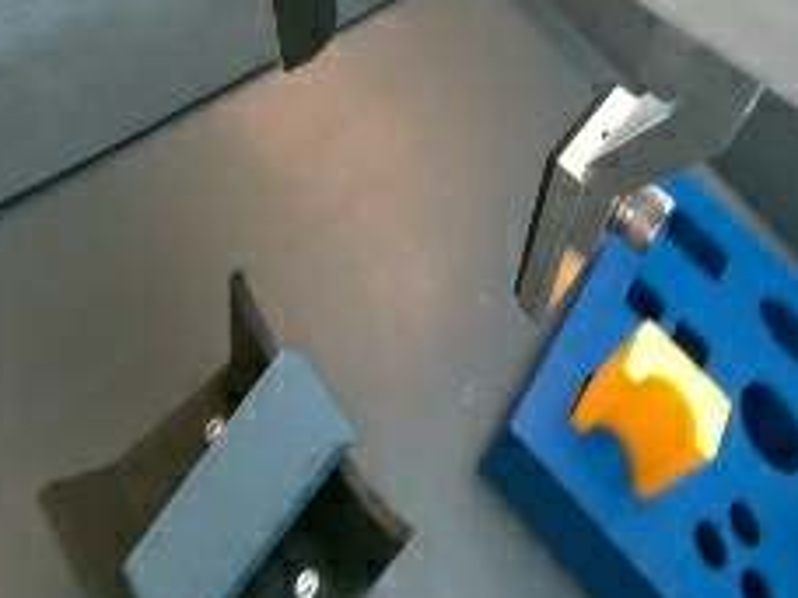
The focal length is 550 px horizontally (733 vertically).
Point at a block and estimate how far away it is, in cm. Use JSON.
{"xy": [288, 435], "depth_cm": 22.6}
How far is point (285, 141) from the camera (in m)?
0.40
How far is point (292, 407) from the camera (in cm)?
22.7
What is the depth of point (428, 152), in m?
0.43
